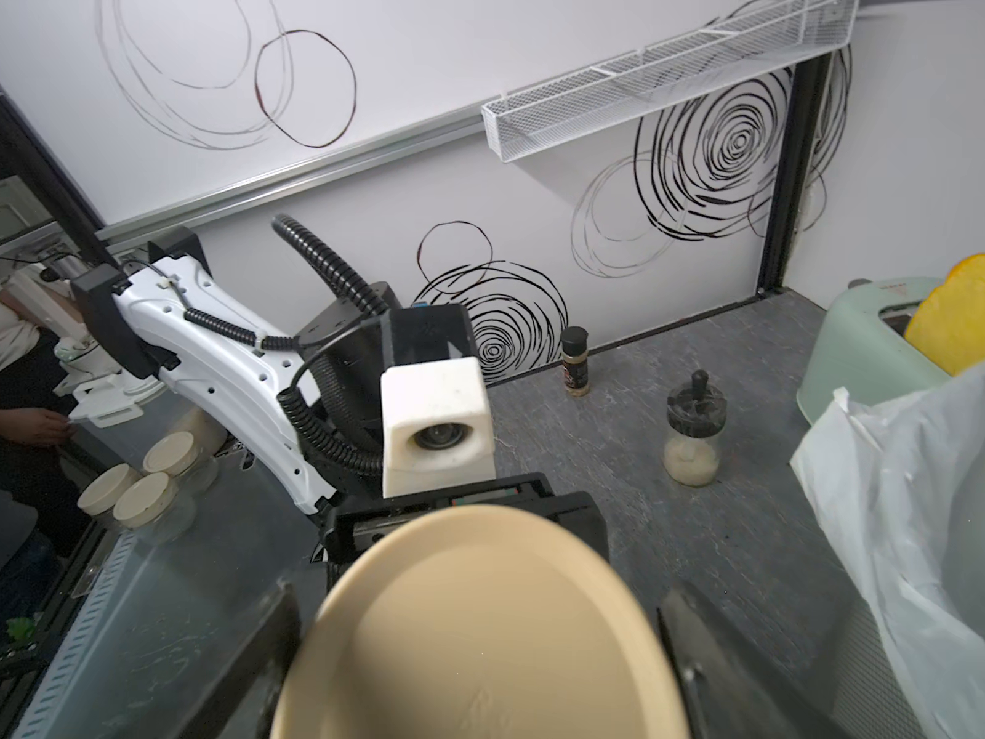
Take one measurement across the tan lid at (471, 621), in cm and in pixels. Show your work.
Actual size ≈ 6.4 cm
Endpoints: (314, 621), (648, 621)
Apparent size = 648 - 314 = 334 px
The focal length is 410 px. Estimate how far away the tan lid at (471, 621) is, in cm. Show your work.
Depth = focal length * actual size / apparent size = 410 * 6.4 / 334 = 7.9 cm
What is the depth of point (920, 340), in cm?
39.3
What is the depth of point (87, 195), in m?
0.536
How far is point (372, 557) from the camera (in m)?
0.086
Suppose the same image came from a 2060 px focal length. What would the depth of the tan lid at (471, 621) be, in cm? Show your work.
Depth = focal length * actual size / apparent size = 2060 * 6.4 / 334 = 39.5 cm
